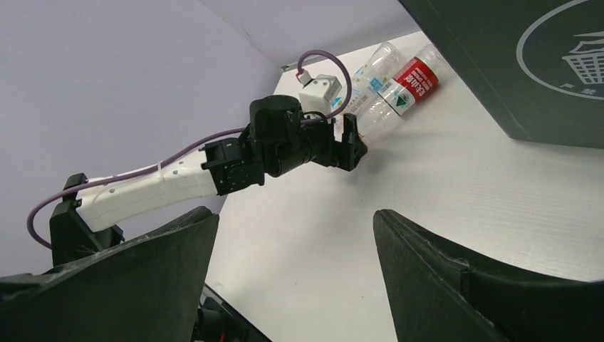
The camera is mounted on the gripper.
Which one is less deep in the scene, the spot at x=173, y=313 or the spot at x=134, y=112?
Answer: The spot at x=173, y=313.
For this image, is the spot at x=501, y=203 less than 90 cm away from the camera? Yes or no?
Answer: Yes.
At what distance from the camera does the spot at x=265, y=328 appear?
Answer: 60.8 cm.
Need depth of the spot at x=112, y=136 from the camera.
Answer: 76.8 cm.
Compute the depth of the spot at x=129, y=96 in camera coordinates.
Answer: 79.0 cm.
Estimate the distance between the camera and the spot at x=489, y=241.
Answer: 39.7 cm.
